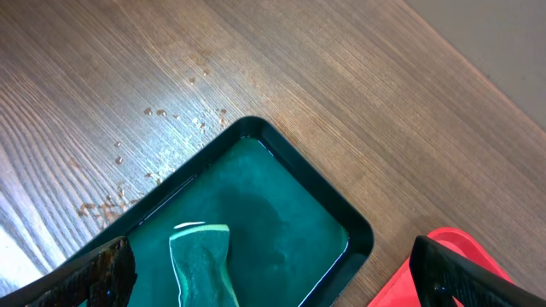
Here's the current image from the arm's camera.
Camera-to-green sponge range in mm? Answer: About 255 millimetres
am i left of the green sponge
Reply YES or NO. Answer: NO
